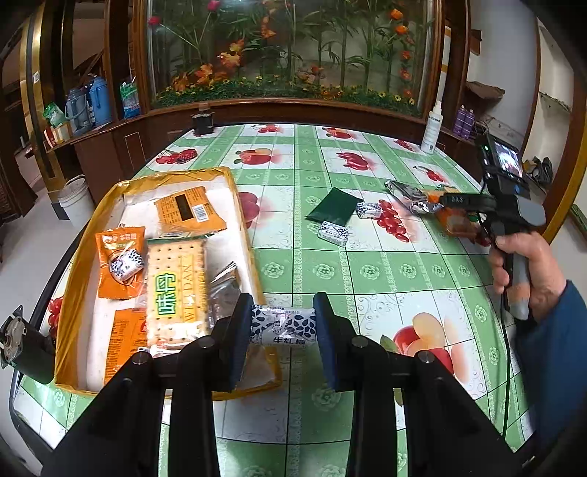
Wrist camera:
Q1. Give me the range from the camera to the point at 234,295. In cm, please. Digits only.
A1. 17.7

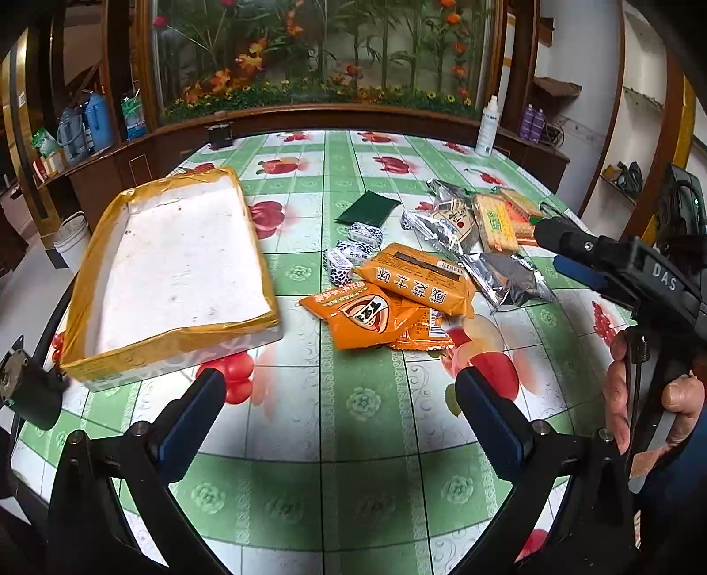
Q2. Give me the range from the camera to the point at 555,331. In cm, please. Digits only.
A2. 20.8

